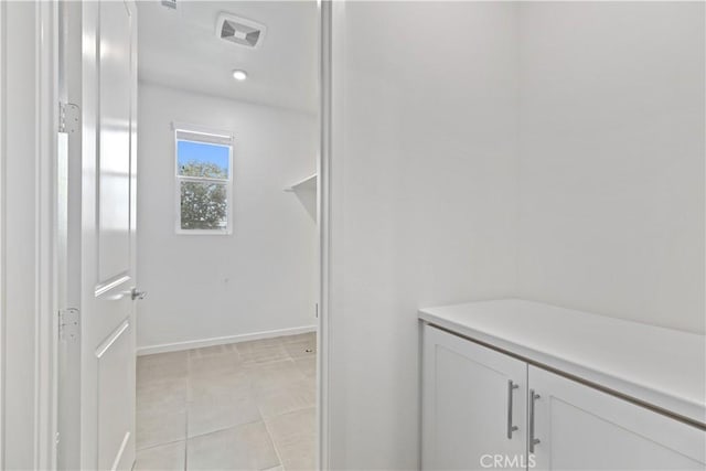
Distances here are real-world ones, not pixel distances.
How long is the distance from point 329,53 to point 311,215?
2.75 meters

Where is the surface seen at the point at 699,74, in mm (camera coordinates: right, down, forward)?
(1184, -550, 1070)

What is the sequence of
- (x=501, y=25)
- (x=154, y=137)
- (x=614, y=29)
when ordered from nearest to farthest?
(x=614, y=29) < (x=501, y=25) < (x=154, y=137)

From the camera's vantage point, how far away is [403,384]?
4.36ft

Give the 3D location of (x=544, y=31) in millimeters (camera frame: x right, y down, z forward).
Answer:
(938, -1000, 1537)

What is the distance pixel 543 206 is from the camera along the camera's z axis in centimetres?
153

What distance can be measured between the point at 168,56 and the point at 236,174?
1242 millimetres

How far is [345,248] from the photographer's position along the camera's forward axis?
1.22m

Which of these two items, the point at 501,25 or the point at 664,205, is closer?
the point at 664,205

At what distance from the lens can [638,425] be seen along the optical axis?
711 mm

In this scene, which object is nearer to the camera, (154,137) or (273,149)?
(154,137)

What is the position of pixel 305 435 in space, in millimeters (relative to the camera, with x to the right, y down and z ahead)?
(-289, 1203, 1889)

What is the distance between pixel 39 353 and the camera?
0.85 m

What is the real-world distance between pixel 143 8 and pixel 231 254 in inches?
88.6

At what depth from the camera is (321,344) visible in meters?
1.22

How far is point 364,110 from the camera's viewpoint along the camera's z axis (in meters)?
1.25

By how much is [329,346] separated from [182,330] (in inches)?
108

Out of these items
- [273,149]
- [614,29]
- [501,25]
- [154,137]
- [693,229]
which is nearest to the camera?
[693,229]

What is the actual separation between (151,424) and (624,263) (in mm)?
2675

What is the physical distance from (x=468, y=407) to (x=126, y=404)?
1525 millimetres

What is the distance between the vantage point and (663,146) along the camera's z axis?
1151mm

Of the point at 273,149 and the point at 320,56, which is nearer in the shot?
the point at 320,56

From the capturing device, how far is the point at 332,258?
1195 mm
